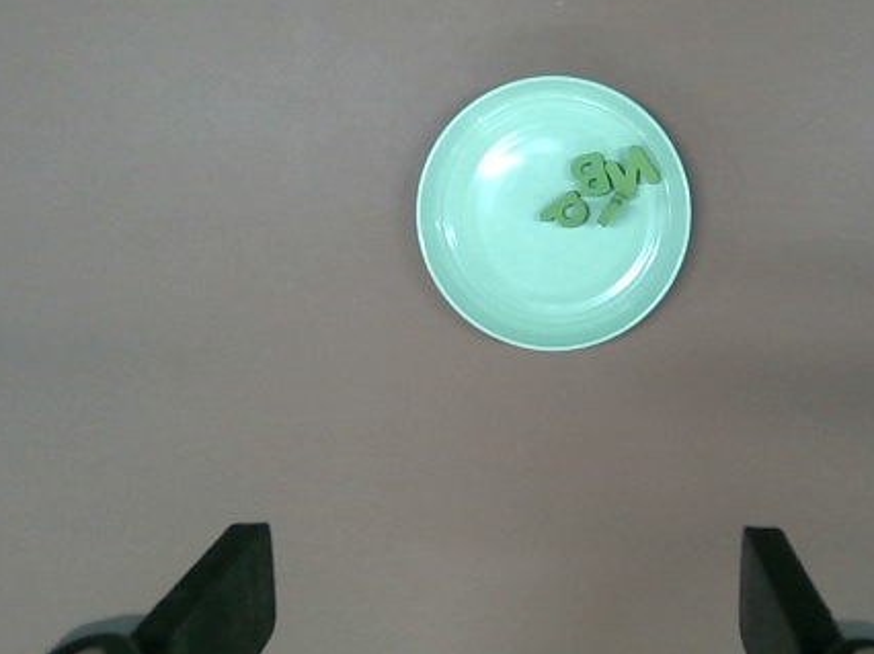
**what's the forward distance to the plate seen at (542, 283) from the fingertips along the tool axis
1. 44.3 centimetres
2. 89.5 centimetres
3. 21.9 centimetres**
1.

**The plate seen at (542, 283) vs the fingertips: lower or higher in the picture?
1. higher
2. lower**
1.

